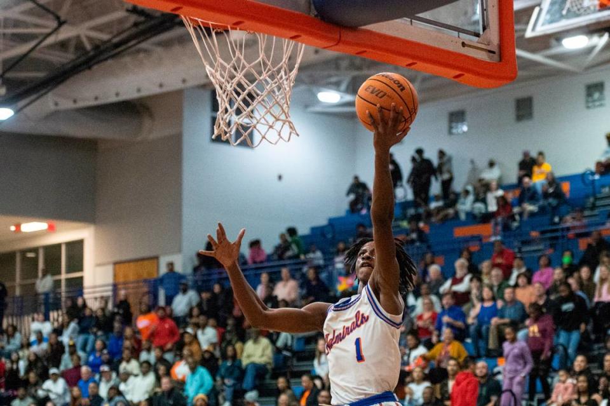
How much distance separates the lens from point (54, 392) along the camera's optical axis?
1590 centimetres

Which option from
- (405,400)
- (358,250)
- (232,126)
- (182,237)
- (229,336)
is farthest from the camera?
(182,237)

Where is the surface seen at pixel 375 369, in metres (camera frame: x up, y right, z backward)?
(-0.77, 0.32, -4.39)

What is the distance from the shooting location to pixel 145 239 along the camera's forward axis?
21.2m

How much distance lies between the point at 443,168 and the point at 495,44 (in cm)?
1504

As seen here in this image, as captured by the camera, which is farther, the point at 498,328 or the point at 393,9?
the point at 498,328

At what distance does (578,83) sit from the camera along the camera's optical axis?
20.6m

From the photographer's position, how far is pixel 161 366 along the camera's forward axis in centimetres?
1441

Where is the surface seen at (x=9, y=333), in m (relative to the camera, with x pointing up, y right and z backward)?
(-2.60, -5.87, -18.92)

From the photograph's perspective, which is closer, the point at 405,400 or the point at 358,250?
the point at 358,250

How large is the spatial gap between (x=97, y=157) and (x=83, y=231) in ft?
5.90

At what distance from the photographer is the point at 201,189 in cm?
2086

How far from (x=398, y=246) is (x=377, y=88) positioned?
82 centimetres

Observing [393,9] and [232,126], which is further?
[232,126]

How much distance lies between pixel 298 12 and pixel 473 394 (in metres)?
6.68

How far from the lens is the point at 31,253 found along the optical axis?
24.3 meters

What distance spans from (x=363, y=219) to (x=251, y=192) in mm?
2722

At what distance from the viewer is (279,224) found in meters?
22.1

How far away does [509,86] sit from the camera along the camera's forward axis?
21.6 metres

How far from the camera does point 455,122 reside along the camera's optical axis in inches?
888

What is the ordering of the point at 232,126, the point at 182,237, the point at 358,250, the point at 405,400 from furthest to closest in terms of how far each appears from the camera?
the point at 182,237 > the point at 405,400 > the point at 232,126 > the point at 358,250

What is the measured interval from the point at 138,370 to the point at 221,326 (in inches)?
71.9

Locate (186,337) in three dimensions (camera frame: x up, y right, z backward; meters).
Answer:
(-2.10, -1.85, -14.87)
